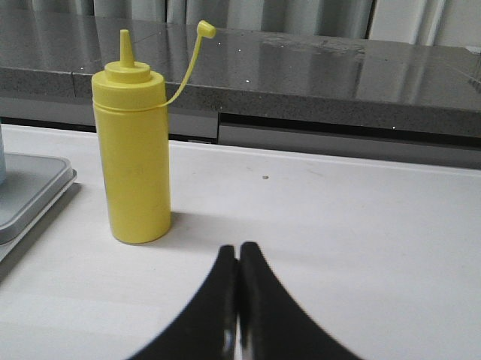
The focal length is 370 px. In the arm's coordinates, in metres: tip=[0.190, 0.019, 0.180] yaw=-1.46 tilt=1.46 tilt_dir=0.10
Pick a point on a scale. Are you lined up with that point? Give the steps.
Scale: at (37, 180)
Spot straight below the gripper: below the picture
Offset right in the picture ≈ -0.213 m
Offset up in the picture ≈ 0.262 m
Picture right, in the arm's axes = (cos(yaw), sin(yaw)) = (cos(-1.46), sin(-1.46)) = (0.111, -0.994)
Picture up, in the arm's axes = (-sin(yaw), cos(yaw)) = (0.994, 0.111)
Move = offset right × picture right + offset up × picture up = -0.213 × (0.111, -0.994) + 0.262 × (0.994, 0.111) = (0.237, 0.241) m
Target = tip + move = (0.190, 0.019) + (0.237, 0.241) = (0.427, 0.260) m
Length of the move = √(0.237² + 0.241²) = 0.338 m
Lined up (within 0.02 m)? 0.338 ≥ 0.02, so no
